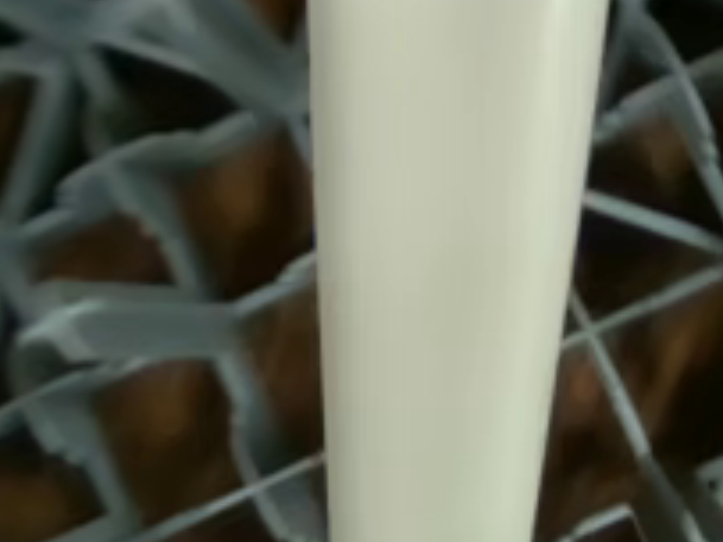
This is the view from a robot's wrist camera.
Prompt: Along the viewing direction, how far away is the surface at (55, 147) in cm? No need to be exact. Number only.
Response: 27

Prompt: How far is the surface at (703, 340) from me, looking through this camera in cm? No need to be exact. Number only.
Response: 24

Prompt: How far do you reckon the surface at (55, 147) is from the surface at (90, 479) in cm? No need to be exact. Number only.
Response: 8

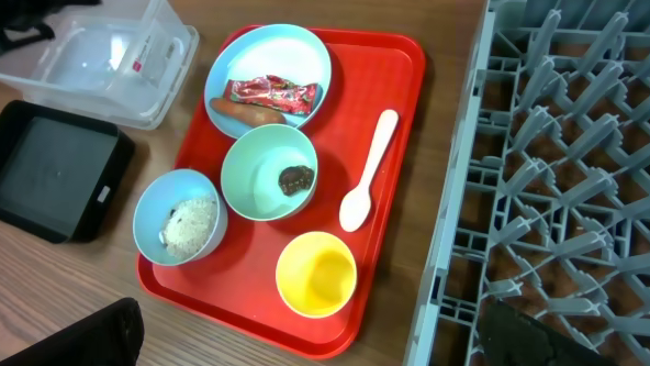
Prompt: Along the viewing direction, how far away is the surface at (467, 190) in cm? No need to be exact. Number only.
Response: 40

Prompt: How far is the surface at (506, 174) from me, looking through this camera in cm? No need to be exact. Number only.
Response: 39

Prompt: How far do you reckon the surface at (362, 140) is from the surface at (575, 305) in cm? No need to be exact. Number only.
Response: 27

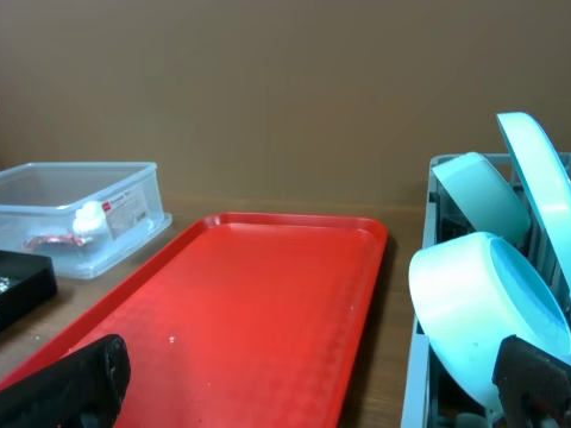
Prompt: Along the viewing direction, how far away is the surface at (163, 321) in cm? No need to be exact. Number only.
Response: 43

Prompt: How far is the surface at (240, 150) from me, looking through this camera in cm? No need to be exact. Number only.
Response: 69

Prompt: How far do you reckon the surface at (248, 243) is from the surface at (163, 321) in cm? No need to be exact. Number only.
Response: 18

